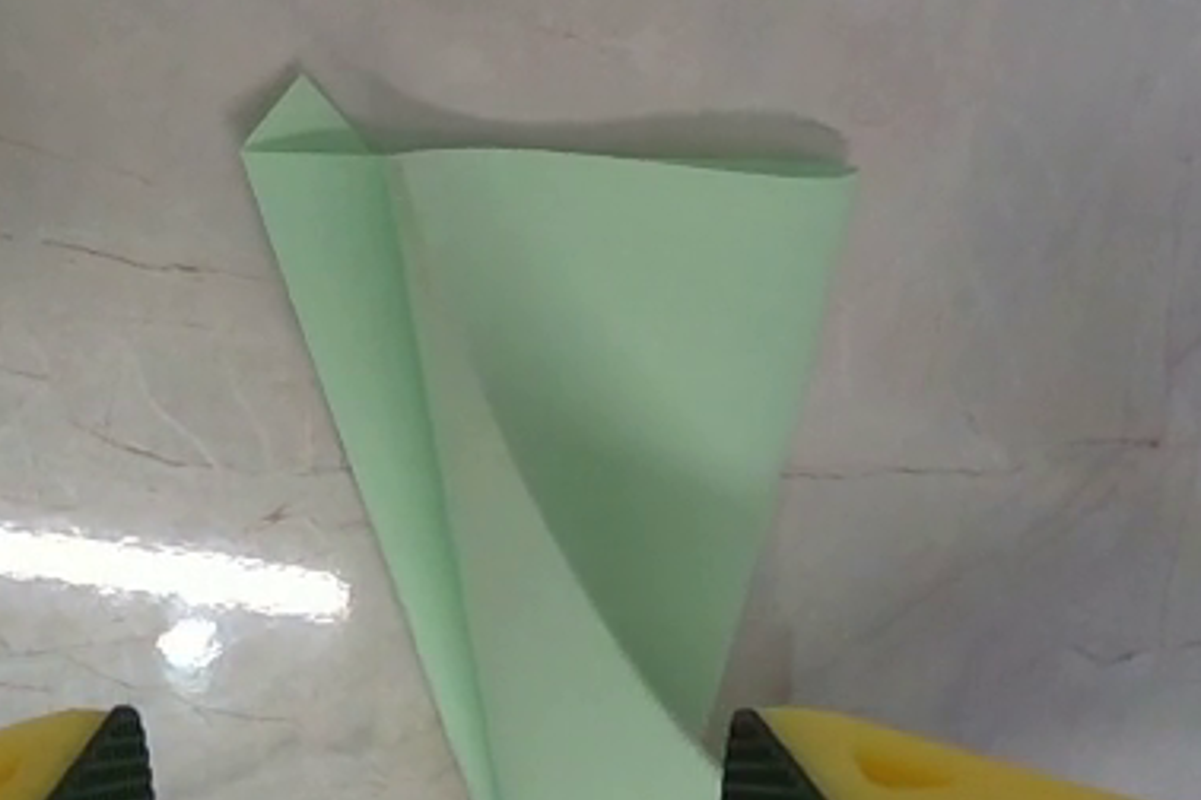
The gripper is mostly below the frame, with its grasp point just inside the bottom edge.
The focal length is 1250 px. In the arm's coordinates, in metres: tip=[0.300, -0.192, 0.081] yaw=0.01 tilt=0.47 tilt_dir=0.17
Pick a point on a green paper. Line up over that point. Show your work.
Green paper: pixel (563, 344)
Where the gripper would land: (184, 424)
Gap right in the picture ~ 0.050 m
Gap up in the picture ~ 0.000 m
Picture right, in the arm's axes = (cos(yaw), sin(yaw)) = (cos(0.01), sin(0.01)) = (1.000, 0.010)
Picture up, in the arm's axes = (-sin(yaw), cos(yaw)) = (-0.010, 1.000)
Move = gap right * picture right + gap up * picture up = 0.050 * (1.000, 0.010) + 0.000 * (-0.010, 1.000) = (0.050, 0.001) m
Target = tip + move = (0.300, -0.192) + (0.050, 0.001) = (0.350, -0.191) m
Length of the move = sqrt(0.050**2 + 0.001**2) = 0.050 m
Already lined up (within 0.02 m)? 0.050 >= 0.02, so no
